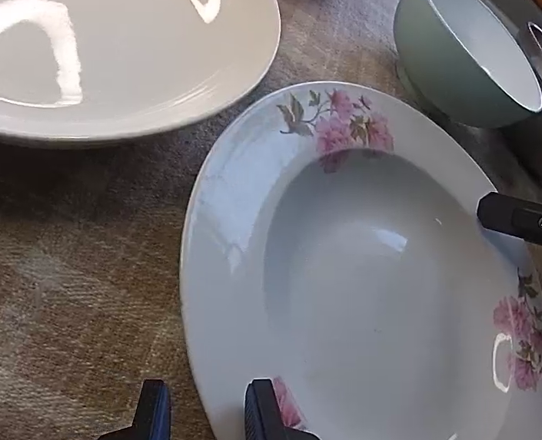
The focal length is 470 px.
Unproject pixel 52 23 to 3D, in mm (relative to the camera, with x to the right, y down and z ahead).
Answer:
(-86, -83, 167)

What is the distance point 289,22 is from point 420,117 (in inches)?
3.65

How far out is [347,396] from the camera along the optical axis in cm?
15.7

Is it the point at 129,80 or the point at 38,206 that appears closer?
the point at 38,206

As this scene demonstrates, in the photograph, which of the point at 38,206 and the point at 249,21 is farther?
the point at 249,21

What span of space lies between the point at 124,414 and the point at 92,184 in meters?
0.078

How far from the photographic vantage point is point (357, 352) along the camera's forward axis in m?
0.166

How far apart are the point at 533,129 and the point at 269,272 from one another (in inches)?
10.00

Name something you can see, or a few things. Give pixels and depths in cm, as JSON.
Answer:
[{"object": "pink-flowered soup plate", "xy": [370, 291], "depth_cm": 18.0}]

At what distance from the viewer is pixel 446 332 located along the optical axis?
0.634ft

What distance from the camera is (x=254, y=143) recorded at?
15.4 centimetres

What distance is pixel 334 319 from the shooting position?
166 millimetres

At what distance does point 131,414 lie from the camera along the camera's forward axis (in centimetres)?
13.2

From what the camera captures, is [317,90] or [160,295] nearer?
[160,295]

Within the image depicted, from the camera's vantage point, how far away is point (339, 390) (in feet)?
0.513

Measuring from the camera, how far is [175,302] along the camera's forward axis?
0.153m

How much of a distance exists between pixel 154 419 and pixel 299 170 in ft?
0.323

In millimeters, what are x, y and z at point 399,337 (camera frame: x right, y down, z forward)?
(52, 45, 179)
